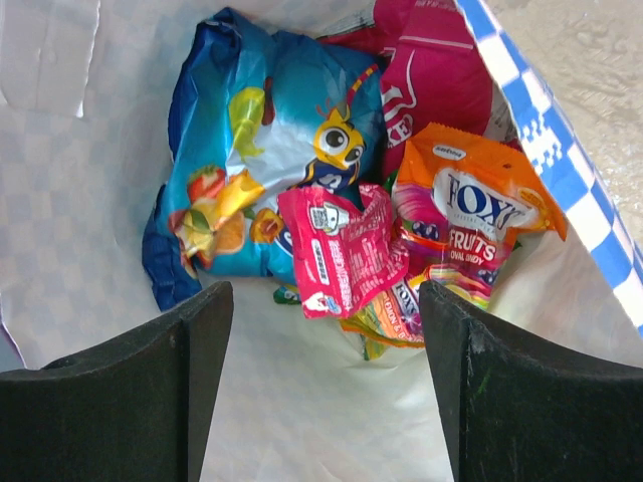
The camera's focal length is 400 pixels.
**Question:** What depth does the camera see the snacks at pixel (302,192) at? Answer in cm.
**Answer:** Around 23.3 cm

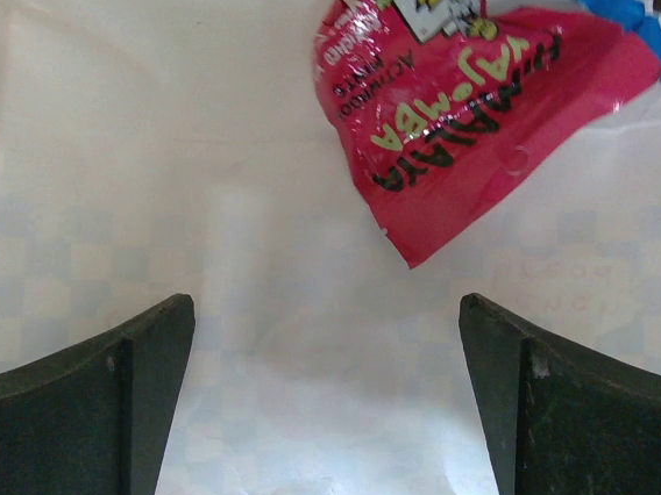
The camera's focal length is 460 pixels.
**Question:** What depth does the camera see the point at (93,59) at? Answer in cm.
**Answer:** Around 15.9 cm

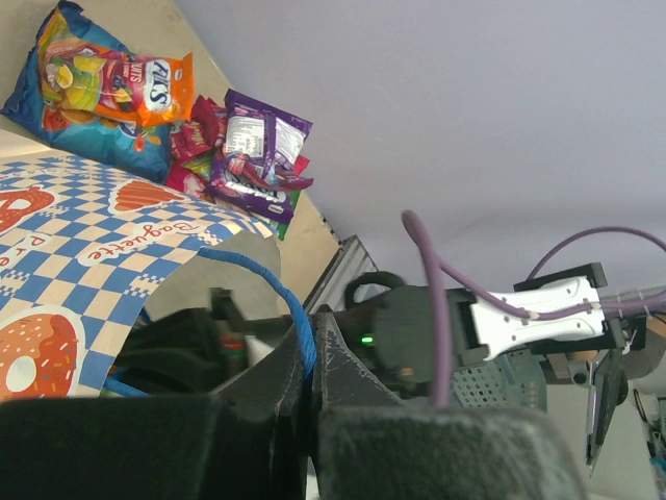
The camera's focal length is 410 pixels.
**Question:** What depth does the camera see the point at (248,127) at? Answer in cm.
**Answer:** Around 53.9 cm

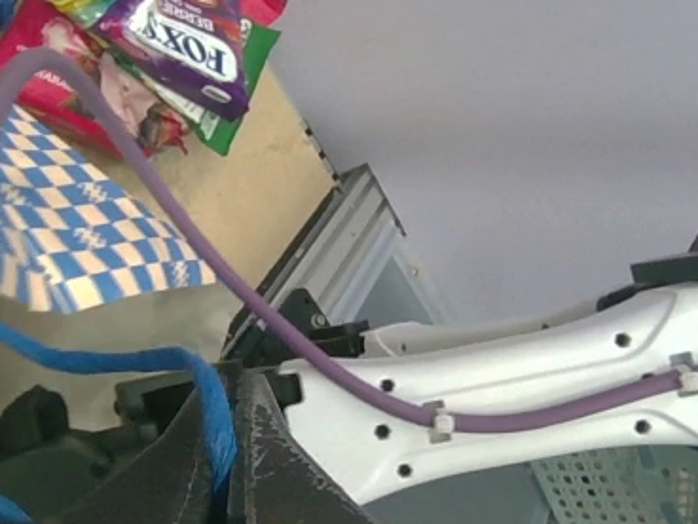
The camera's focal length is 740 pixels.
**Question:** What depth does the camera see the point at (346,158) at? Answer in cm.
**Answer:** Around 83.8 cm

